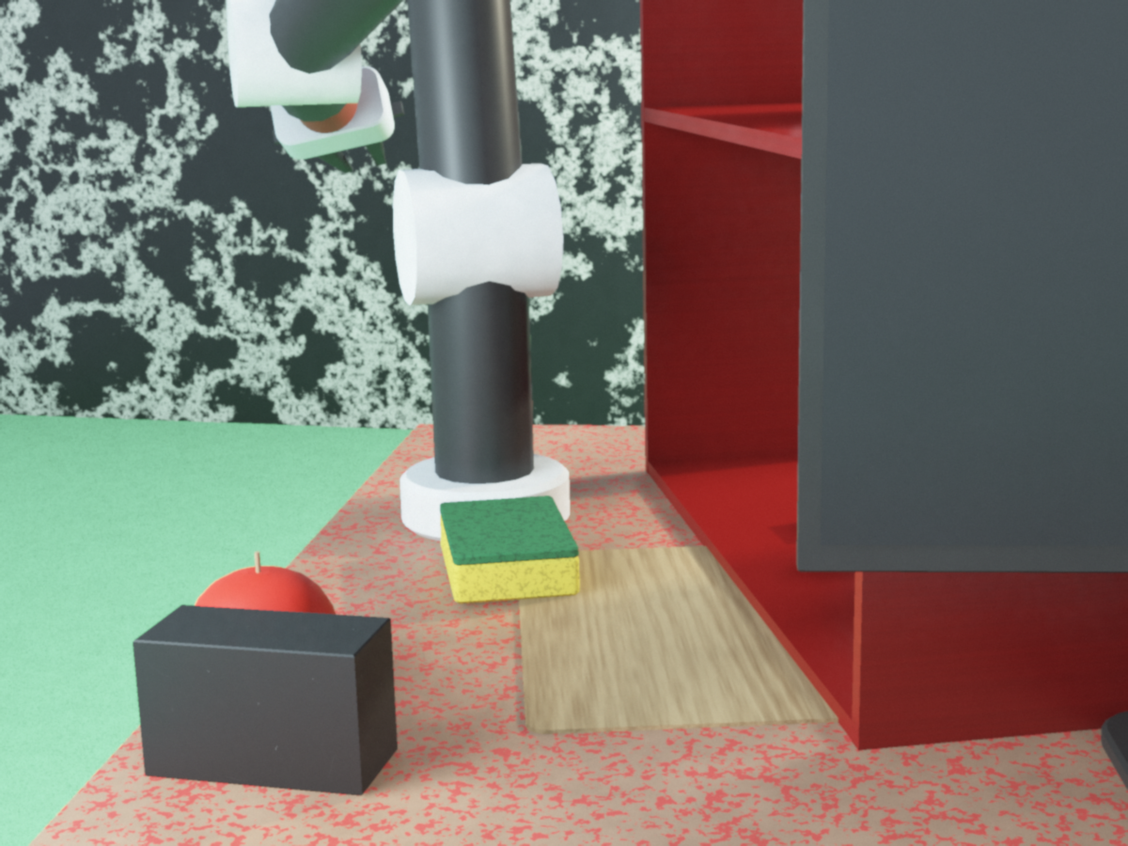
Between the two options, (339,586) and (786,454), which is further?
(786,454)

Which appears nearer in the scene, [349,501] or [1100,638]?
[1100,638]

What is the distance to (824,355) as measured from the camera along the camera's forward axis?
623mm

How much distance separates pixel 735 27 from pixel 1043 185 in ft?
1.84

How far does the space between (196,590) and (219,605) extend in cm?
238.0

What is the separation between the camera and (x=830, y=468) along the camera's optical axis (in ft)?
2.08

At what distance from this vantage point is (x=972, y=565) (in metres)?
0.64

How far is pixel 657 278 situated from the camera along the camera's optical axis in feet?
3.81

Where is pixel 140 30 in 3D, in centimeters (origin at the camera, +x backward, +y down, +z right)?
(-421.2, -104.5, -112.8)

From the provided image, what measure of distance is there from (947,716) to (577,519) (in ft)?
1.31

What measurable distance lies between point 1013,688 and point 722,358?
0.49 metres

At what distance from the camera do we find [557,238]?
1.01 metres

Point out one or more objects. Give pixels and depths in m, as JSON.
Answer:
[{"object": "sponge", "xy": [508, 549], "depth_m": 0.924}]

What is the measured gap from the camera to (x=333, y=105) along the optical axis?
1299mm

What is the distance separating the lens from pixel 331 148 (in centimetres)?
138.9

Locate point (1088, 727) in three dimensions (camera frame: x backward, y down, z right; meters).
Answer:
(-0.742, 0.143, 0.246)

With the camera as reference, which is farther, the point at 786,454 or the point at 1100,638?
the point at 786,454

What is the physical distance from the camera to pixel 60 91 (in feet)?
14.14
